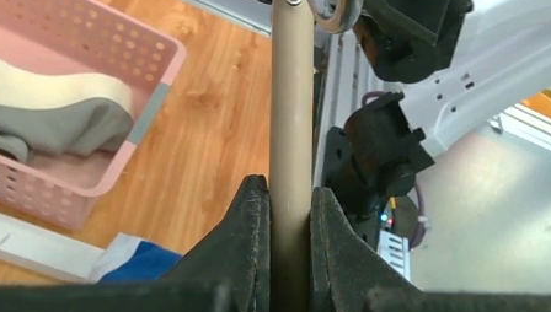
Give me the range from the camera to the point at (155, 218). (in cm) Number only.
51.9

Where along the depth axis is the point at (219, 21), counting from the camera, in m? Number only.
0.722

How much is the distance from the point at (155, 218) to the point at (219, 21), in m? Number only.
0.319

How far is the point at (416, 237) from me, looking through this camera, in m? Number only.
0.630

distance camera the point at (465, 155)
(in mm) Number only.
764

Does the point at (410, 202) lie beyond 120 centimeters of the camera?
No.

